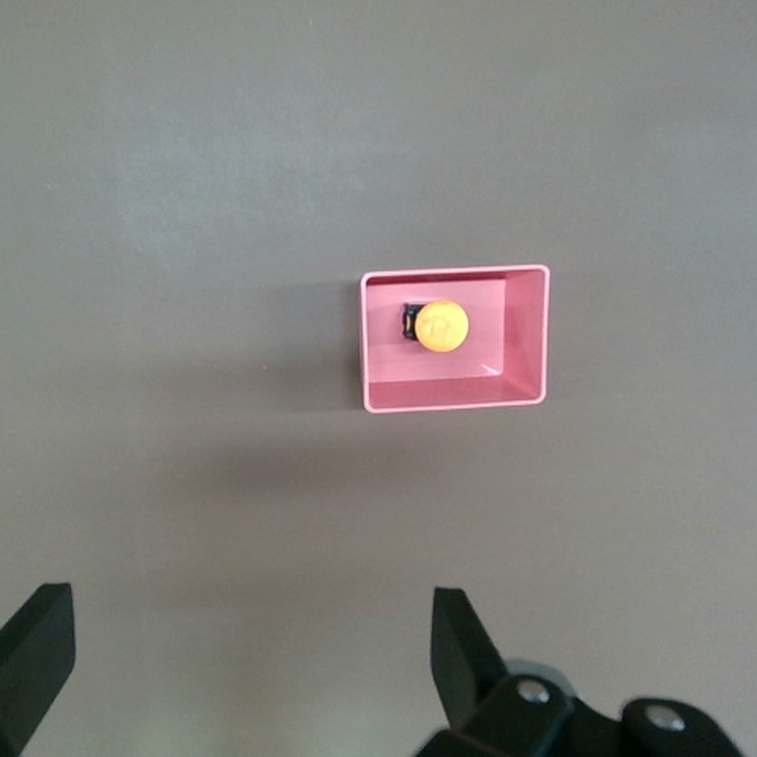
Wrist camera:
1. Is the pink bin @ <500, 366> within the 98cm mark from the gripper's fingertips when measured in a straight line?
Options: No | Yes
Yes
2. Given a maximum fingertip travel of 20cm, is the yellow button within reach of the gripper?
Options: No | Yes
No
